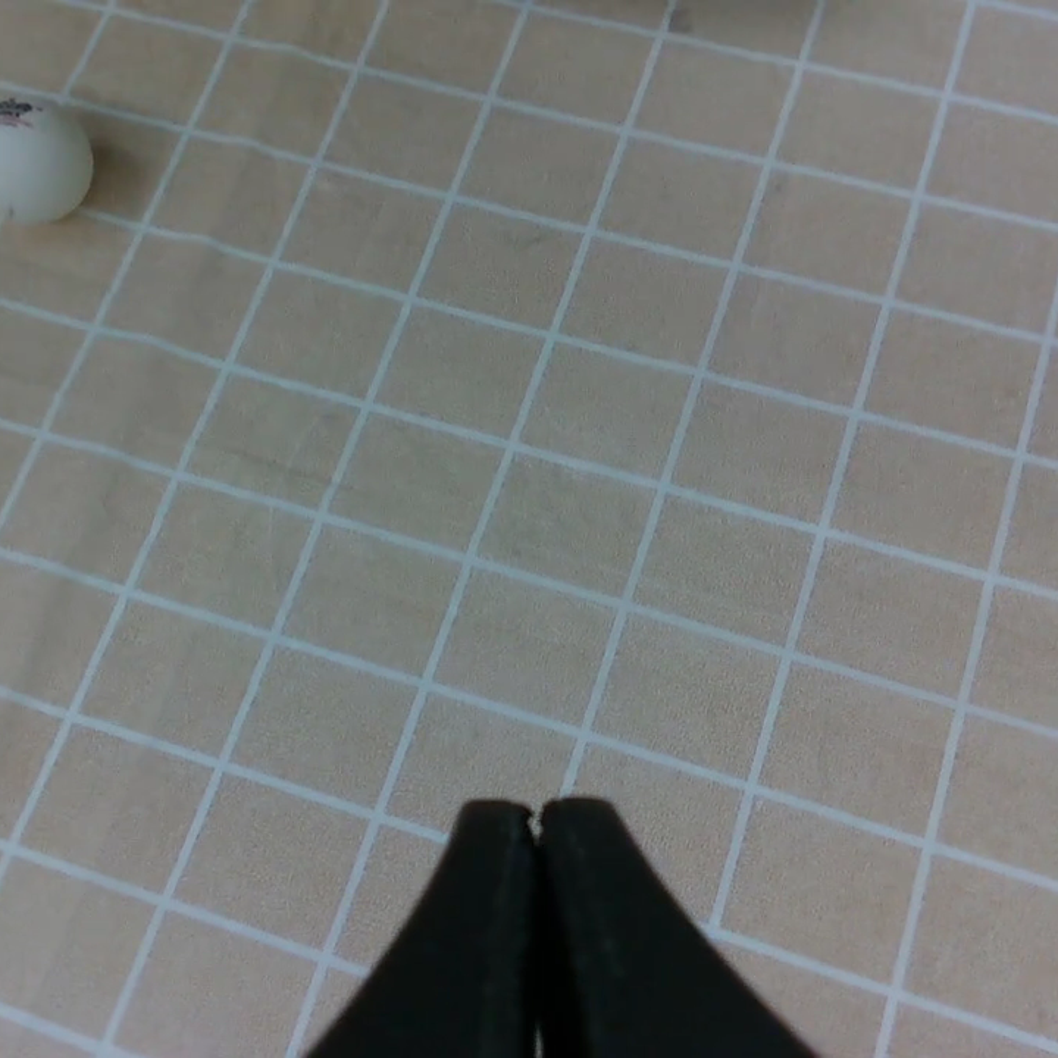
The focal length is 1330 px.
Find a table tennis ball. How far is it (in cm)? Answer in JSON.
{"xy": [27, 159], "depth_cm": 41.9}
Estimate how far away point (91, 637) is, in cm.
39.8
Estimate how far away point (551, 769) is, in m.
0.374
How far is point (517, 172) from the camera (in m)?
0.439
